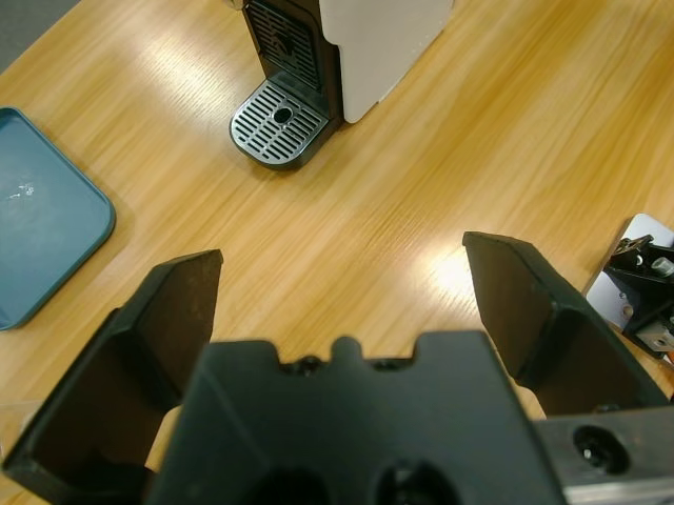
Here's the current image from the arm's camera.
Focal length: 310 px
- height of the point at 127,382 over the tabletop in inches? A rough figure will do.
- 8 in.
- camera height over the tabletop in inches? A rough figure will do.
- 11 in.
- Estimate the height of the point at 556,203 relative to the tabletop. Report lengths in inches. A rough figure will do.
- 0 in.
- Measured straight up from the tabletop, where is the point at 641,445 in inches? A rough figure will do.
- 9 in.
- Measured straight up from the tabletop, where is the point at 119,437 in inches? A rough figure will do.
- 8 in.
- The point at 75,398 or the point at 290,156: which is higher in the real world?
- The point at 75,398.
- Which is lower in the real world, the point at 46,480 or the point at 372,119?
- The point at 372,119.
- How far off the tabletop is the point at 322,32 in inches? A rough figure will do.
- 5 in.
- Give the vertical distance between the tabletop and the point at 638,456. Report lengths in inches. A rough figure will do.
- 9 in.
